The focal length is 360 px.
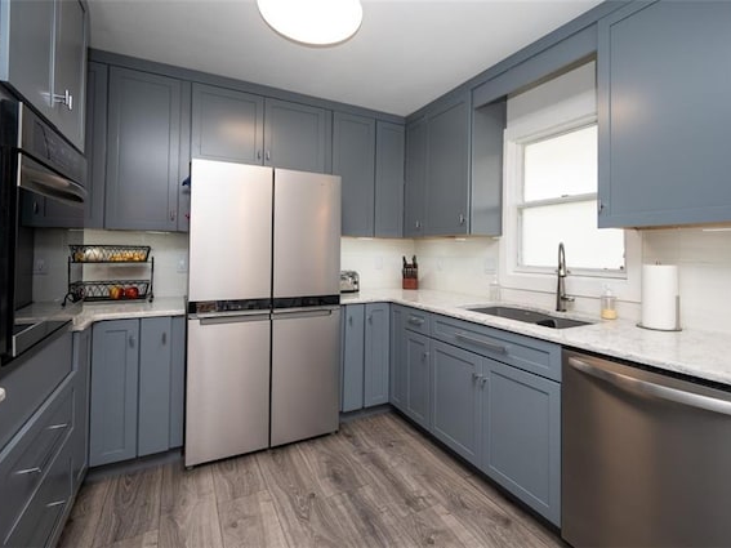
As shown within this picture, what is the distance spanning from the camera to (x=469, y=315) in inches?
79.8

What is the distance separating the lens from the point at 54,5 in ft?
3.91

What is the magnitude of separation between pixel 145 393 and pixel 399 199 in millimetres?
2427

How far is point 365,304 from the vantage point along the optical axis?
8.83 feet

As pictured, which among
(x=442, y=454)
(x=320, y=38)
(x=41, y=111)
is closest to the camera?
(x=41, y=111)

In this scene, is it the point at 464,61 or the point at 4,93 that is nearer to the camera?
the point at 4,93

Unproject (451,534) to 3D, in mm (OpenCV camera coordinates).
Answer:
(383, 1165, 1606)

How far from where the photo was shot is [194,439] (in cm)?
199

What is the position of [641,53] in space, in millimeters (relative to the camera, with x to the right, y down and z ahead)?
(1199, -962, 1598)

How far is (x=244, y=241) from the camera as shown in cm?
208

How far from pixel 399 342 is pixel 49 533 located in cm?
205

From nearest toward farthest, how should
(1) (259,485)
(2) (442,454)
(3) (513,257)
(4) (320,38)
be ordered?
(4) (320,38), (1) (259,485), (2) (442,454), (3) (513,257)

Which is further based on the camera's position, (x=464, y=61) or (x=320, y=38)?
(x=464, y=61)

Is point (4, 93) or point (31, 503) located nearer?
point (4, 93)

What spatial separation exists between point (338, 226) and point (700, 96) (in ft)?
5.96

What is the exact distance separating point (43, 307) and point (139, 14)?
1617mm

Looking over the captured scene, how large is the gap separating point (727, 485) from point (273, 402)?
2.01m

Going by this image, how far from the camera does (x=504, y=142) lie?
2682 mm

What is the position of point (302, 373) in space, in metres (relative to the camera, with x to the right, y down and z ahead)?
(-0.42, 0.65, 2.31)

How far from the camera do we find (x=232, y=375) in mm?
2083

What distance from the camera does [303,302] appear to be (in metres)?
2.30

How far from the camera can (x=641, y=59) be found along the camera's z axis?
62.9 inches

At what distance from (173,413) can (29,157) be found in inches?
62.6
